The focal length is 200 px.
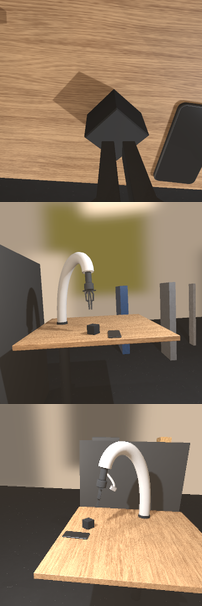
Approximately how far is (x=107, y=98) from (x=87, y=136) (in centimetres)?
5.8

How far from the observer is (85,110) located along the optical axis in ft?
0.94

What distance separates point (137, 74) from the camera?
0.26 meters

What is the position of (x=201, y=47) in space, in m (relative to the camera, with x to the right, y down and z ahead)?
(0.127, -0.068, 0.245)

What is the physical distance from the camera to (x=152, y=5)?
22.4cm

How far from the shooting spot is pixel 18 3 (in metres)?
0.22

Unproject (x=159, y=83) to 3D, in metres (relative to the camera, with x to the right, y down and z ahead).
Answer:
(0.081, -0.024, 0.267)

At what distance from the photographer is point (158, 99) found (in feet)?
0.91

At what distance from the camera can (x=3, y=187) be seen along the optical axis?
4.866 ft

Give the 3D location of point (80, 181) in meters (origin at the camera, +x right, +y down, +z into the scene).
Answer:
(-0.037, 0.143, 0.353)

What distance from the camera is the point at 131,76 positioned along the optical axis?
0.26 m

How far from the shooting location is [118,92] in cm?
27.4

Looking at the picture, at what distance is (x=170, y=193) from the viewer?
1.51m
